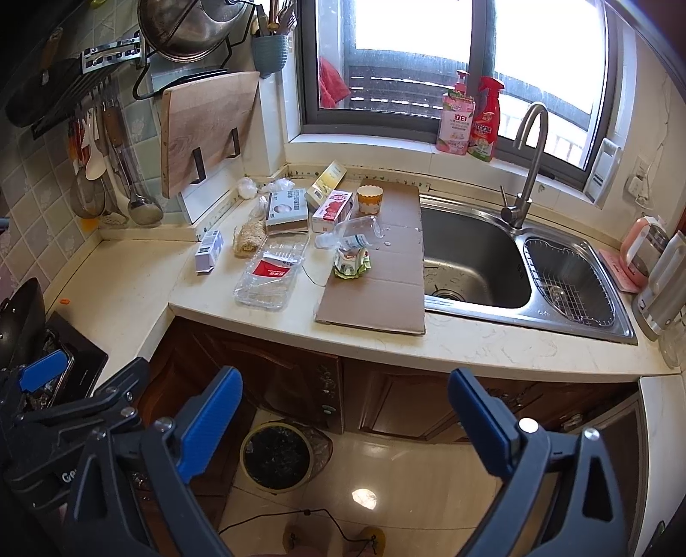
[request] Find the depth of the spot at column 368, row 431. In centimeters, please.
[reply] Measured from the camera, the spot at column 368, row 431 is 84.4 centimetres away.
[request] How far away does the spot at column 503, row 217 sit from the point where this was shot (centimeters)?
[reply] The picture puts the spot at column 503, row 217 at a depth of 57.5 centimetres.
[request] Is the camera closer to the spot at column 189, row 186 than to the spot at column 254, row 373? Return a boolean.
[reply] True
[request] From where this photo was taken, how far away is the spot at column 426, row 183 (centimeters)?
[reply] The z-distance from the camera to the spot at column 426, row 183 is 69.2 centimetres.
[request] What's the depth of the spot at column 238, row 98 in this frame (centimeters)?
[reply] From the lens, the spot at column 238, row 98 is about 43.1 centimetres away.
[request] I'd like the distance from the camera to the spot at column 480, row 121. In centimeters, please.
[reply] The range from the camera to the spot at column 480, row 121 is 55.6 centimetres.
[request] What's the length of the vector from the spot at column 238, row 98 to the spot at column 480, row 121 (centimeters)?
[reply] The segment joining the spot at column 238, row 98 and the spot at column 480, row 121 has a length of 64.2 centimetres.
[request] Say how far the spot at column 254, row 373 is from the spot at column 426, row 183. In centimeters, please.
[reply] A straight line from the spot at column 254, row 373 to the spot at column 426, row 183 would be 70.2 centimetres long.
